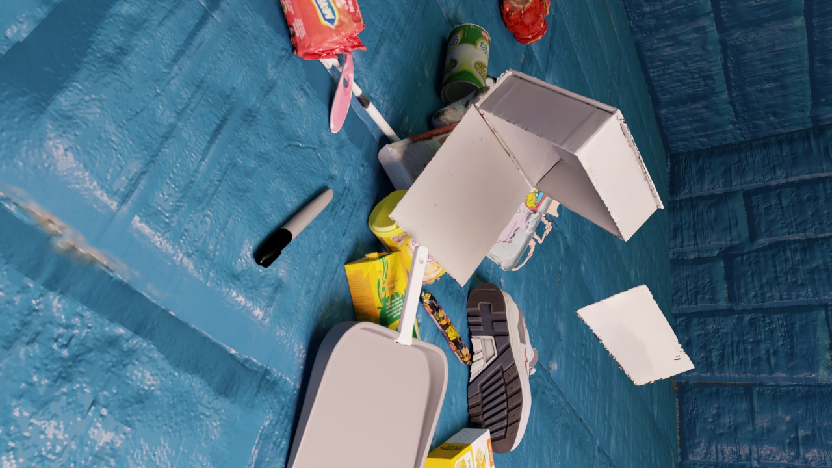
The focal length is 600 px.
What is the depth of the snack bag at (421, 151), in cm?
78.9
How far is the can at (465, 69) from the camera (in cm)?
92.1
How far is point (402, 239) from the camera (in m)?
0.68
